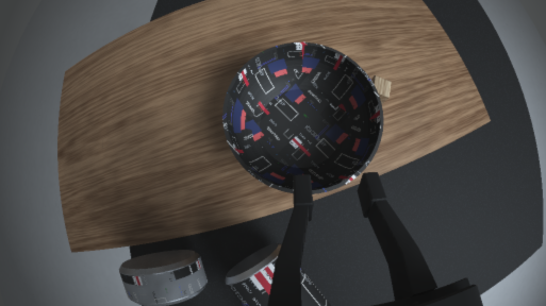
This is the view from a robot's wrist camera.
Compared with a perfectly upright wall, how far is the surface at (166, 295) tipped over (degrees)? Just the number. 59
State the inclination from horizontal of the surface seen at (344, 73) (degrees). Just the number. 75
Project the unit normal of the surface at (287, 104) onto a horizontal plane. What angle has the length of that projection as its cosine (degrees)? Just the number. 90
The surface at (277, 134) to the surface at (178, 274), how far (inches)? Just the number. 6.6
